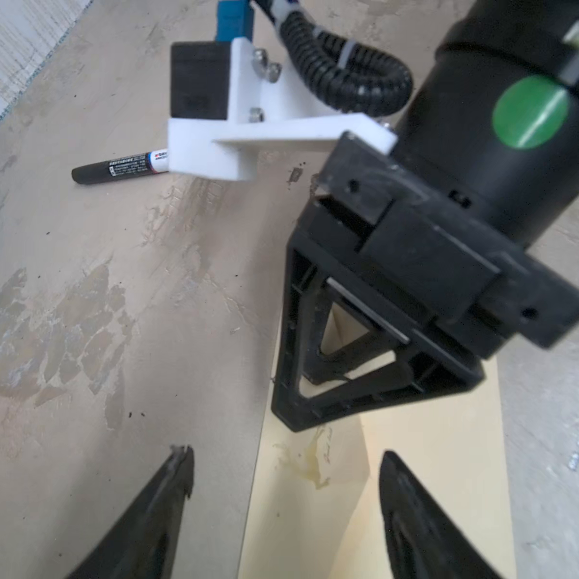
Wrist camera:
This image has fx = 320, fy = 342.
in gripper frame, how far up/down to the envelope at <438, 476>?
down: 4.6 cm
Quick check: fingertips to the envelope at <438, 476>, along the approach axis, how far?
about 2.7 cm
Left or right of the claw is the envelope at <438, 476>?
right
